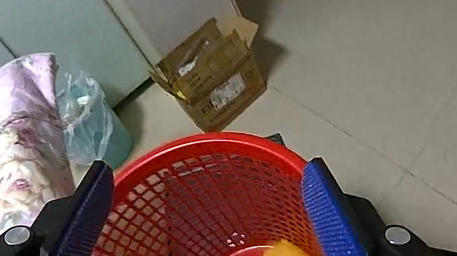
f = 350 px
the cardboard box located at x=212, y=74 - width:
295 mm
the cardboard box located at x=212, y=74 range from camera:
1053 mm
